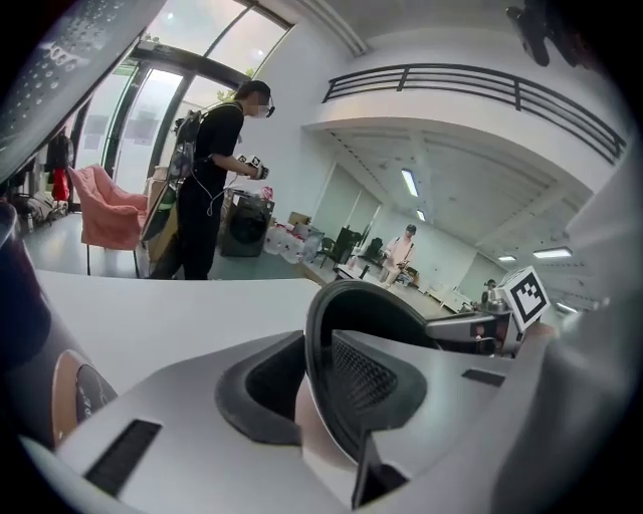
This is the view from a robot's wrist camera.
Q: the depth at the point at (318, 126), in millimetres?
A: 2161
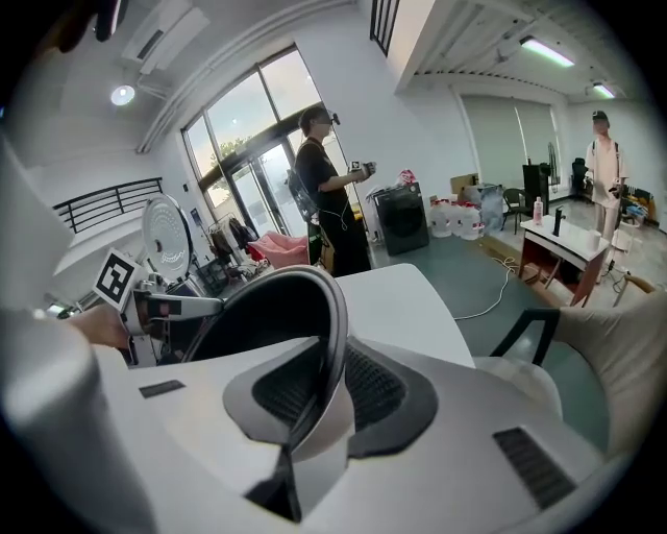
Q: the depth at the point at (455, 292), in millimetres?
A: 1229
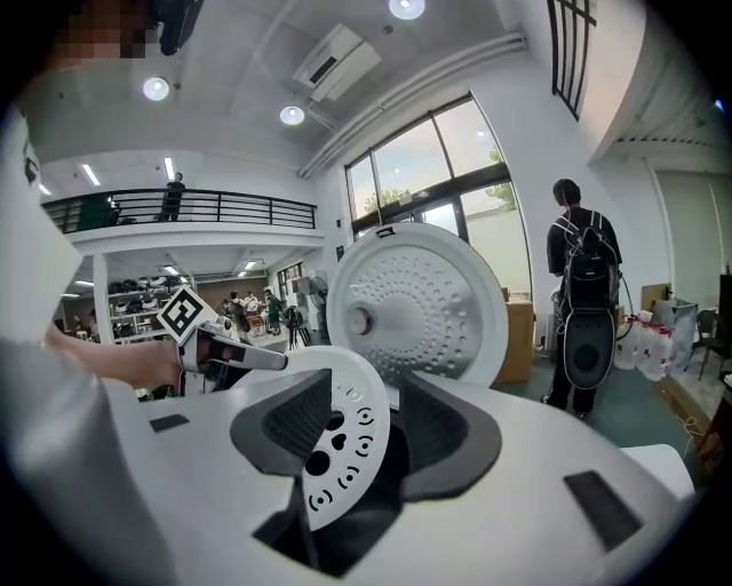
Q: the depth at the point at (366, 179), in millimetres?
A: 3485
